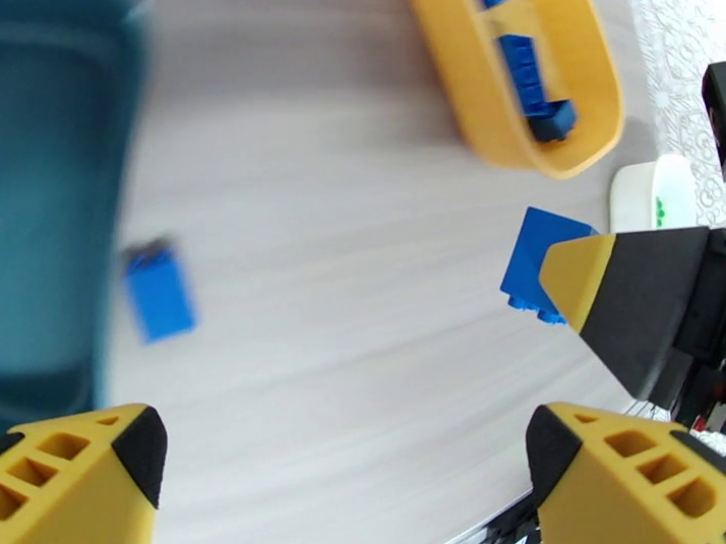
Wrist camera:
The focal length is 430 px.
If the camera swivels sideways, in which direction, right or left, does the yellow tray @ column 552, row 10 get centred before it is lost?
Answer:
right
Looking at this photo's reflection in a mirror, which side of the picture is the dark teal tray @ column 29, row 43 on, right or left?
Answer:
right
